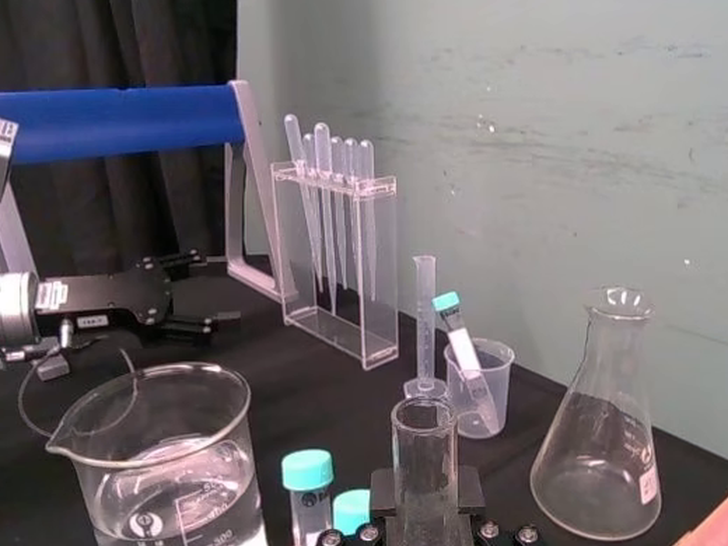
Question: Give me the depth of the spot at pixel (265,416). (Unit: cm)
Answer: 49.2 centimeters

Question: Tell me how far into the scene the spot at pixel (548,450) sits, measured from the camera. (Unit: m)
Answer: 0.360 meters

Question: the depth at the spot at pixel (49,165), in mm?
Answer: 1093 millimeters

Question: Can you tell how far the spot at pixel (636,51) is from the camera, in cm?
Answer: 64.5 centimeters

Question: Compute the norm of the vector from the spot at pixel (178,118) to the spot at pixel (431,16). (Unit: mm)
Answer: 475 millimeters

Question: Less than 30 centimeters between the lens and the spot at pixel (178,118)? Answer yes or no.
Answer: No

